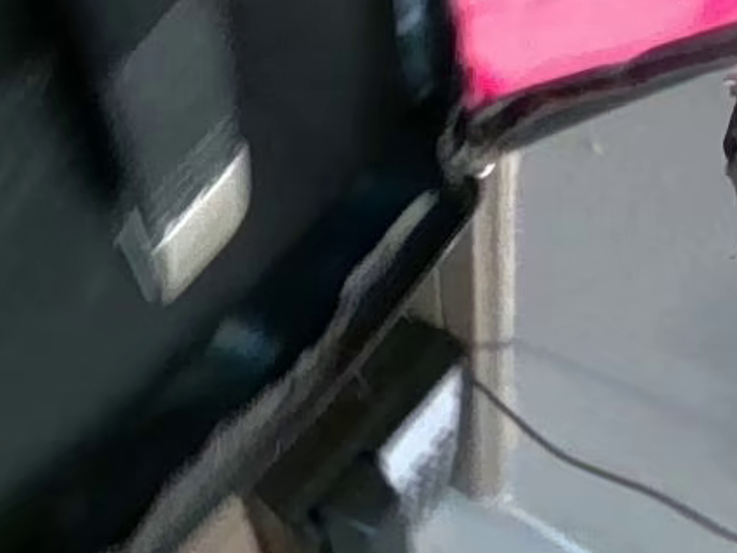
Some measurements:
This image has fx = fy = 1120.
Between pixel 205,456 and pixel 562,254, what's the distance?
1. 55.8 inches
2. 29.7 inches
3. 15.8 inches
3. 15.8 inches
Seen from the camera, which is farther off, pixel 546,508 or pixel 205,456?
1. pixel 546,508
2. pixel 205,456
1. pixel 546,508
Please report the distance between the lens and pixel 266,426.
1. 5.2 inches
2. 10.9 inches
2. 10.9 inches
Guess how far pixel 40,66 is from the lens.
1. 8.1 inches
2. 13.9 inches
1. 8.1 inches
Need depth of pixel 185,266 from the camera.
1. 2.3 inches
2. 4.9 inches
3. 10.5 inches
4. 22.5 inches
3. 10.5 inches
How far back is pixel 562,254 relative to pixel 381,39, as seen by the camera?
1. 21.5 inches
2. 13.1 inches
2. 13.1 inches
